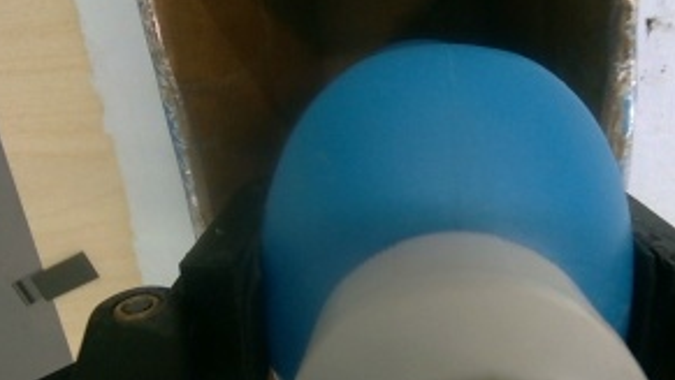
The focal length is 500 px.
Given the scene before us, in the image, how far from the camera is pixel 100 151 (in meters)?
0.312

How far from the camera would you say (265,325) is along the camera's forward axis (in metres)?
0.084

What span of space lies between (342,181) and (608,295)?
0.045 meters

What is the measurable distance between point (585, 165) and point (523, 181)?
12mm

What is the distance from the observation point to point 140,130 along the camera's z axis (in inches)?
11.68

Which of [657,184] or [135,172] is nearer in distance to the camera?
[657,184]

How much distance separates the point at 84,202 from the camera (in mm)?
324

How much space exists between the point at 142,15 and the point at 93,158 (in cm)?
23.0

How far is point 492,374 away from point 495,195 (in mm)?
30

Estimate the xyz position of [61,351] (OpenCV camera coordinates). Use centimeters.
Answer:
(-57.4, 33.7, 109.4)

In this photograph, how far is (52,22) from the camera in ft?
0.961

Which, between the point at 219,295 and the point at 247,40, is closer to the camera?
the point at 219,295

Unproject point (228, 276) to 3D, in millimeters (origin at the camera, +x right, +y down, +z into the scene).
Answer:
(-16, 13, 74)

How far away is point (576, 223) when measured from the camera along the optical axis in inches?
2.88

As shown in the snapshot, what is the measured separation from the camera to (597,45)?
0.337 ft

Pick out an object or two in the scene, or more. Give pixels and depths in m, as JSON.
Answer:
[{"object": "blue bottle", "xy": [446, 186], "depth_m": 0.072}]

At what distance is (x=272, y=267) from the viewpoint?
0.083m

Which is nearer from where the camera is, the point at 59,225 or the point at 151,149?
the point at 151,149
